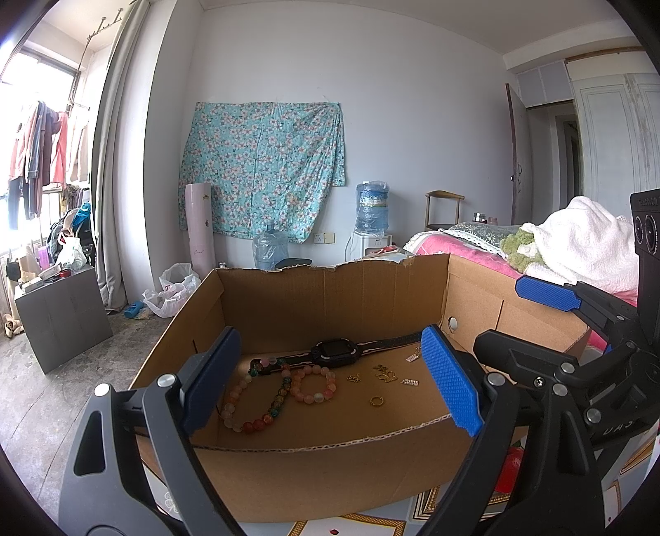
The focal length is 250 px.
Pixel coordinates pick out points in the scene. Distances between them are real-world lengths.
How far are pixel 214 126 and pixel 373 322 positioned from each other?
8.517ft

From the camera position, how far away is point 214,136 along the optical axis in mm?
2012

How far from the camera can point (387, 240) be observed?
2149 mm

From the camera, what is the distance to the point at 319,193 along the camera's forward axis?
7.413ft

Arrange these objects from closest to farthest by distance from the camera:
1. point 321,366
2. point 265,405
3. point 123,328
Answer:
point 265,405 < point 321,366 < point 123,328

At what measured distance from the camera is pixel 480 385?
2.56 inches

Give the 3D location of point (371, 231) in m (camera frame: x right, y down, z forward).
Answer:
(0.402, -0.424, 2.122)

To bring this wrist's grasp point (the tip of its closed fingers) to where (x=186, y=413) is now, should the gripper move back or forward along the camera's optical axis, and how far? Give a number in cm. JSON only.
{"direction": "back", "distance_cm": 7.3}

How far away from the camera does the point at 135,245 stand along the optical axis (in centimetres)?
139.2

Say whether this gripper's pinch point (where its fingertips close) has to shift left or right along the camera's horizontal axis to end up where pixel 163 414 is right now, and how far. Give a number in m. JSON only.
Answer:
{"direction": "left", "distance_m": 0.044}

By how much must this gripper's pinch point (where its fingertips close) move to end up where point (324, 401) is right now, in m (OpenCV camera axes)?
(0.000, 0.077, 0.082)

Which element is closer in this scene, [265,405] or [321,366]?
[265,405]

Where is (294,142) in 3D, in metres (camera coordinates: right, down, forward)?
(-0.294, -1.321, 2.152)

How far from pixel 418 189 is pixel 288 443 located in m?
2.748

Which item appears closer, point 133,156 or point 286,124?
point 133,156

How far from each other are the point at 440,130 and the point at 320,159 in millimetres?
1485

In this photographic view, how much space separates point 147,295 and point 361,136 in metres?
2.398

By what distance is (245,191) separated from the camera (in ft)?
7.042

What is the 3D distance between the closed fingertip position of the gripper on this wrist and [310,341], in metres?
0.167

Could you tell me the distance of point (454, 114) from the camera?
88.20 inches

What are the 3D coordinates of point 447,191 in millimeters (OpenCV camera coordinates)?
(1372, -989, 2457)

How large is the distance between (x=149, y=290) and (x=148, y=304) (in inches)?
7.43

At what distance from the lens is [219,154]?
2049mm

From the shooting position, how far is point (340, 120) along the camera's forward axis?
7.205 feet

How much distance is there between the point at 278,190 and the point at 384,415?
226.7cm

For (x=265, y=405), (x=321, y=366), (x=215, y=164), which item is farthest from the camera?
(x=215, y=164)

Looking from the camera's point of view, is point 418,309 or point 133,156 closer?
point 418,309
